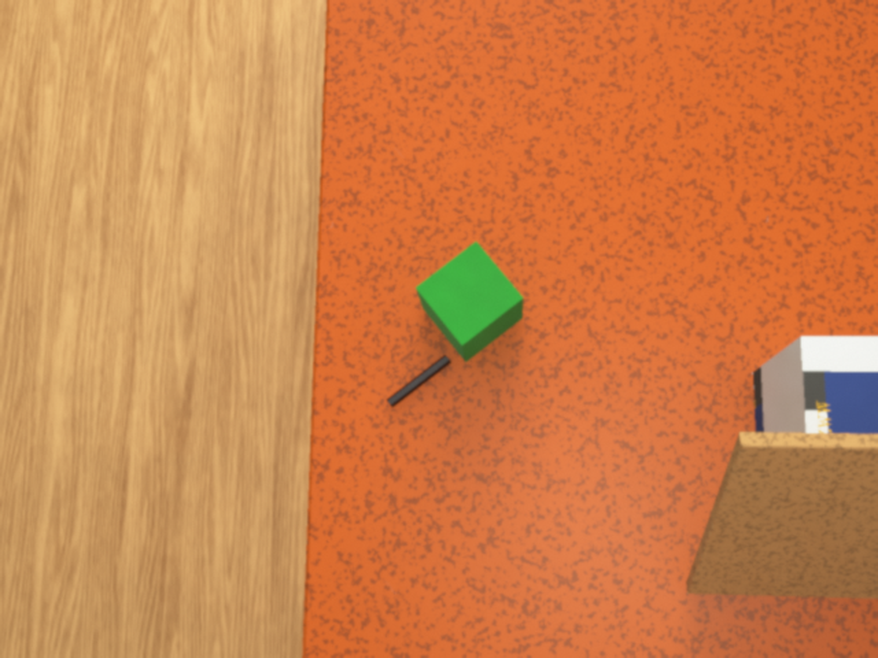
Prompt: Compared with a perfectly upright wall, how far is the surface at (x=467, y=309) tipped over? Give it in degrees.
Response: 90

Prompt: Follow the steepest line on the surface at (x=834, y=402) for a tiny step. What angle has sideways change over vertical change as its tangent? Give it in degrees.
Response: 90

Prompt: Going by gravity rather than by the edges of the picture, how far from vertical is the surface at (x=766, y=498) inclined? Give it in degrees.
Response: 24

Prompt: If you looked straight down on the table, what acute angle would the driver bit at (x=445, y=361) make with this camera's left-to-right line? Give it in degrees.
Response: 37

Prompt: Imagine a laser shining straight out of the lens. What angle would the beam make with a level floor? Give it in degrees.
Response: 77

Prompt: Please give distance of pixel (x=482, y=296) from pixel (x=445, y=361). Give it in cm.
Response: 5

